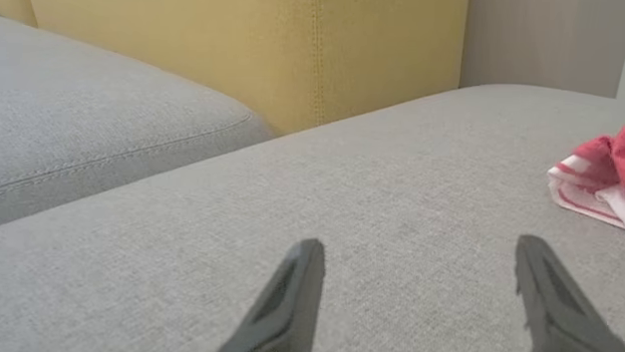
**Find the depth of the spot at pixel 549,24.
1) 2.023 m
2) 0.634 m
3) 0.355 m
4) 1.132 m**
2)

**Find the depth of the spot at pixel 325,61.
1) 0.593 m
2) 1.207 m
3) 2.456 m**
1)

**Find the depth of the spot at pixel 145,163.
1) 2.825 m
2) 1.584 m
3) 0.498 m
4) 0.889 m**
3)

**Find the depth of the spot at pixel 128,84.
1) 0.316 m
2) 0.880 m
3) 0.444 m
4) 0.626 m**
4)

